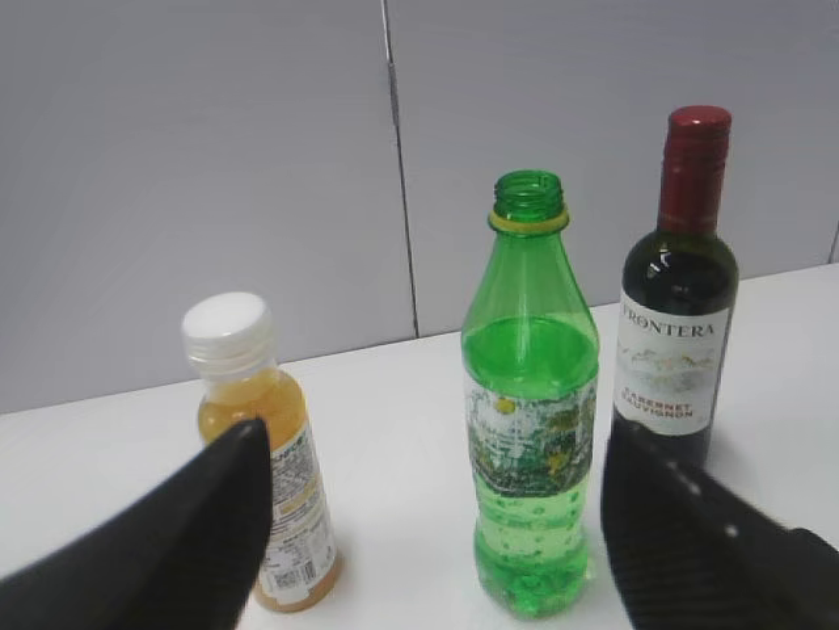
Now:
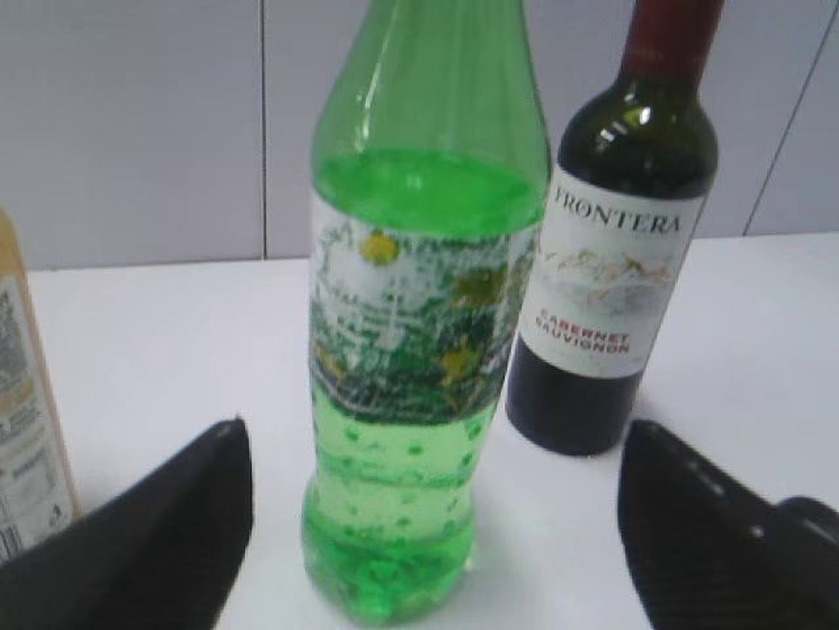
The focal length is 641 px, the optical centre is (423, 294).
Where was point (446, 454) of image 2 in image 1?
[558, 511]
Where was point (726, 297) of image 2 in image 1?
[804, 332]
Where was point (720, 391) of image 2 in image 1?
[788, 426]
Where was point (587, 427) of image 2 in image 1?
hidden
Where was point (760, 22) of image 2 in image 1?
[810, 89]
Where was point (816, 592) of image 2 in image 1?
on the gripper
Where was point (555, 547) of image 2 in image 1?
hidden
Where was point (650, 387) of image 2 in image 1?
[722, 427]
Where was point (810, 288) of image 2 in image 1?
out of view
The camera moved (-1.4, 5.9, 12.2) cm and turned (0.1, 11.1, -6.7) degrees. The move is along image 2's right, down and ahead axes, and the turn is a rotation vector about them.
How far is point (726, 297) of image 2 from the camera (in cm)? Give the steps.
Match in image 1: (804, 332)
Lens distortion: small
With the camera's turn undone = (804, 332) rotated by (-0.1, -11.1, 6.7) degrees = (646, 363)
Shift in x = 646 - 726 = -80 px
Pixels from centre = 646 - 423 = 223 px
Depth = (focal length * move right - pixels from centre * move ahead) / shift = (641 * (-1.4) - 223 * 12.2) / (-80) = (-897.4 - 2720.6) / (-80) = -3618 / (-80) = 45.2 cm
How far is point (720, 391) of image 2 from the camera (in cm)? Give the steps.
Match in image 1: (788, 426)
Lens distortion: small
With the camera's turn undone = (788, 426) rotated by (-0.1, -11.1, 6.7) degrees = (623, 448)
Shift in x = 623 - 720 = -97 px
Pixels from centre = 623 - 423 = 200 px
Depth = (focal length * move right - pixels from centre * move ahead) / shift = (641 * (-1.4) - 200 * 12.2) / (-97) = (-897.4 - 2440) / (-97) = -3337.4 / (-97) = 34.4 cm
